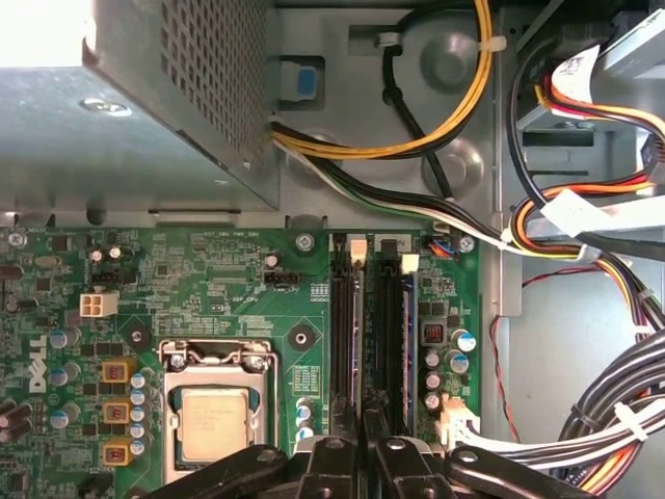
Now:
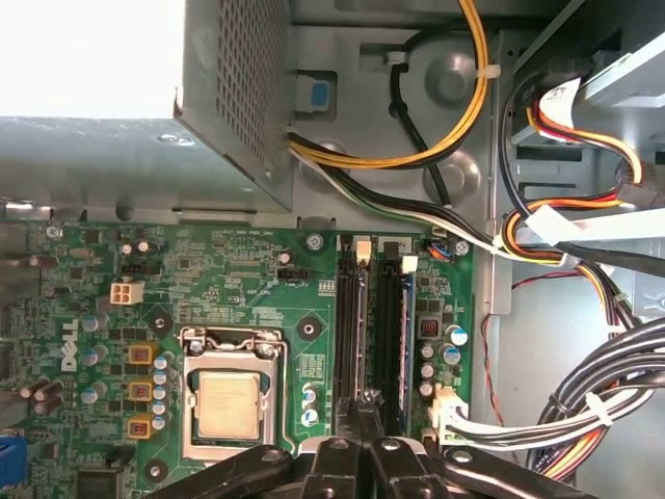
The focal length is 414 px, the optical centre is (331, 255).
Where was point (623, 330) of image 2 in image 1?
[652, 331]
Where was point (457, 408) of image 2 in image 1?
[468, 421]
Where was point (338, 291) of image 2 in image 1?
[332, 296]
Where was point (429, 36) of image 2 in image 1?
[424, 15]
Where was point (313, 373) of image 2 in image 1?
[307, 387]
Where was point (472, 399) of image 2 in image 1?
[483, 411]
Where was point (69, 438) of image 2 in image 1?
[39, 467]
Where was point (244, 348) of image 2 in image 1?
[230, 362]
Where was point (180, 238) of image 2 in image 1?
[156, 242]
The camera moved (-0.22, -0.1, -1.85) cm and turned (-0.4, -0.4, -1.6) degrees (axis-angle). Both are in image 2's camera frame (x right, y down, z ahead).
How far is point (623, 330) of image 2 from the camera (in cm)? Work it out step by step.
In image 1: (652, 331)
Lens distortion: small
Without the rotation = (652, 331) rotated by (0.4, 0.4, 1.6) degrees = (654, 337)
Disparity in x = 654 - 623 = 31 px
Pixels from centre = 654 - 331 = 323 px
Depth = (focal length * move right - pixels from centre * move ahead) / disparity = (414 * (-0.22) - 323 * (-1.85)) / 31 = (-91.08 - (-597.55)) / 31 = 506.47 / 31 = 16.3 cm
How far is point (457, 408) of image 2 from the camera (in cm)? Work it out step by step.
In image 1: (468, 421)
Lens distortion: small
Without the rotation = (468, 421) rotated by (0.4, 0.4, 1.6) degrees = (466, 422)
Disparity in y = 422 - 408 = 14 px
Pixels from centre = 422 - 255 = 167 px
Depth = (focal length * move down - pixels from centre * move ahead) / disparity = (414 * (-0.1) - 167 * (-1.85)) / 14 = (-41.4 - (-308.95)) / 14 = 267.55 / 14 = 19.1 cm
